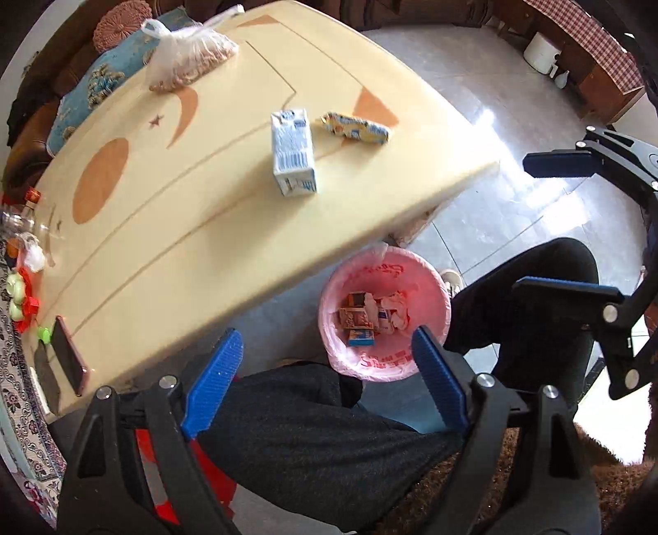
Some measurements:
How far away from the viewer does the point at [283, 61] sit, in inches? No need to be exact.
14
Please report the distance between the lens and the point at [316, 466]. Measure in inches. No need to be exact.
8
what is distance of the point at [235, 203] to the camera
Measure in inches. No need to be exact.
12
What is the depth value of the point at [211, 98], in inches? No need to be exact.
14
